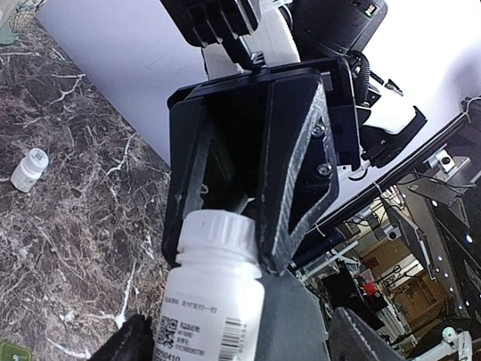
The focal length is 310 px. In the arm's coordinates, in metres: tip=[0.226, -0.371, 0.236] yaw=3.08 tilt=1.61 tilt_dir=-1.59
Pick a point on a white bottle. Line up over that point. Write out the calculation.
White bottle: at (211, 312)
Where the gripper would land: below the image
Offset right in the image ≈ -0.020 m
Offset up in the image ≈ -0.010 m (measured in the arm's xy plane; from this camera angle, the point appears above the landing spot)
Image right, in the arm's axes = (cos(yaw), sin(yaw)) = (cos(3.08), sin(3.08)) = (-0.998, 0.062)
Image up, in the arm's axes = (-sin(yaw), cos(yaw)) = (-0.062, -0.998)
Move = offset right × image right + offset up × image up = -0.020 × (-0.998, 0.062) + (-0.010) × (-0.062, -0.998) = (0.021, 0.009) m
New position = tip + move = (0.226, -0.371) + (0.021, 0.009) = (0.247, -0.362) m
Length of the move = √(0.021² + 0.009²) = 0.023 m
Lined up before the move (within 0.02 m)? 0.023 ≥ 0.02, so no
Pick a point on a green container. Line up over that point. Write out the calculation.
Green container: at (15, 359)
Where the gripper would land: below the image
Offset right in the image ≈ -0.028 m
Offset up in the image ≈ 0.027 m
Image right, in the arm's axes = (cos(yaw), sin(yaw)) = (cos(3.08), sin(3.08)) = (-0.998, 0.062)
Image up, in the arm's axes = (-sin(yaw), cos(yaw)) = (-0.062, -0.998)
Move = offset right × image right + offset up × image up = -0.028 × (-0.998, 0.062) + 0.027 × (-0.062, -0.998) = (0.026, -0.029) m
New position = tip + move = (0.226, -0.371) + (0.026, -0.029) = (0.252, -0.400) m
Length of the move = √(0.026² + (-0.029)²) = 0.039 m
Lined up before the move (within 0.02 m)? 0.039 ≥ 0.02, so no
